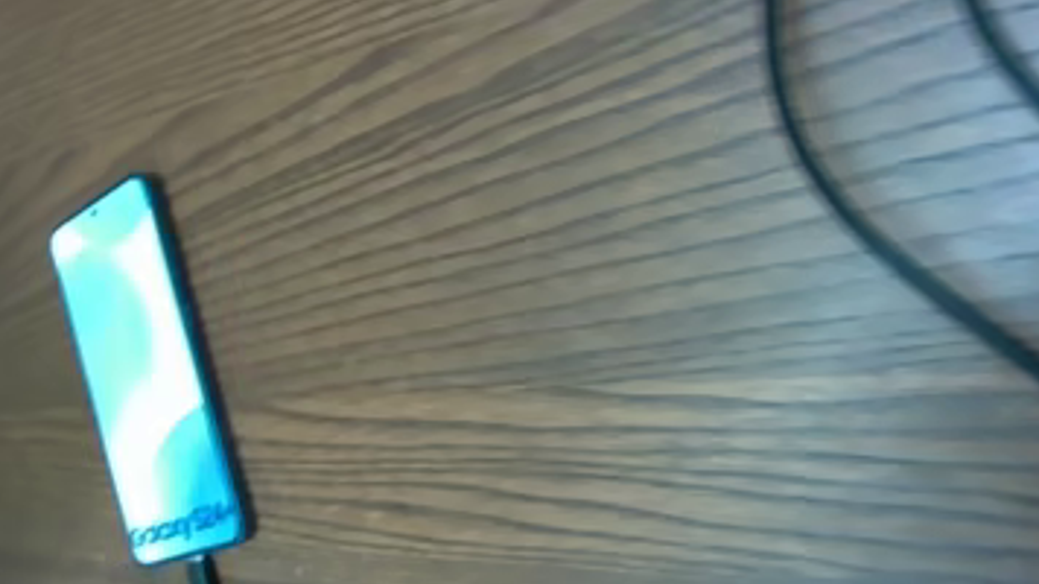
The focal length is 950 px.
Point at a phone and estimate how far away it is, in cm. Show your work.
Pixel: (112, 243)
Opposite edges: (99, 200), (195, 552)
Apparent size = sqrt((195 - 99)^2 + (552 - 200)^2) = 365 px
Real size ≈ 15.5 cm
Depth = focal length * real size / apparent size = 950 * 15.5 / 365 = 40.3 cm
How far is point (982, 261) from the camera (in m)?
0.228
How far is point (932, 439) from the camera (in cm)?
23.9
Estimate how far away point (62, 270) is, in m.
0.424
